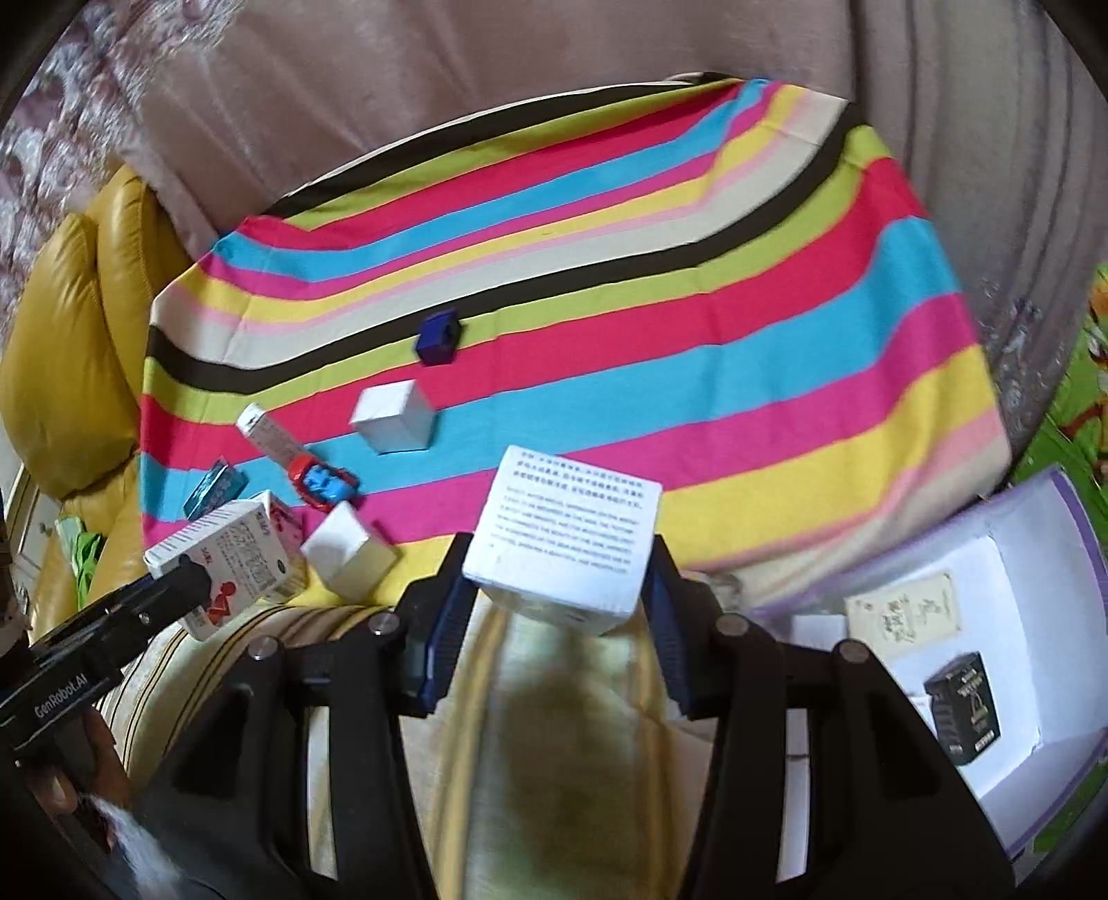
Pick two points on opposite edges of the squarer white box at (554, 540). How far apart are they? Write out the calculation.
Physical size ≈ 4.1 cm
Edges: (479, 520), (646, 565)
Apparent size = √((646 - 479)² + (565 - 520)²) = 173 px
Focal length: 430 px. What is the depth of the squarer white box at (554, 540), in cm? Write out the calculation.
Distance = focal length × physical size / apparent size = 430 × 4.1 / 173 = 10.2 cm
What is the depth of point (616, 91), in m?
0.463
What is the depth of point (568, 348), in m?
0.324
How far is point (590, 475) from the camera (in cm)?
10.4
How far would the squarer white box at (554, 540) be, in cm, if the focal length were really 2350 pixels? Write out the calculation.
Distance = focal length × physical size / apparent size = 2350 × 4.1 / 173 = 55.7 cm
